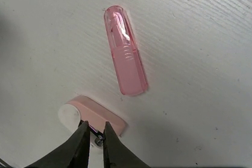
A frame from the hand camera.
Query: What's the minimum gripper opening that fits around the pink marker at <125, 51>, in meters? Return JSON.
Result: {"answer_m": 0.026}
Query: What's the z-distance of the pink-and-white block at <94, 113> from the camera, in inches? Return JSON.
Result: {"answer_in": 9.4}
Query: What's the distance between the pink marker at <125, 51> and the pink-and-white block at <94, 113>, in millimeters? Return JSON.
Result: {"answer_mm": 68}
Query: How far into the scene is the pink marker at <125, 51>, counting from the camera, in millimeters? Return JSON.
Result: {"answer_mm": 220}
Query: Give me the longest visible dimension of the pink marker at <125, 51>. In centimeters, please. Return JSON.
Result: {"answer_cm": 8.6}
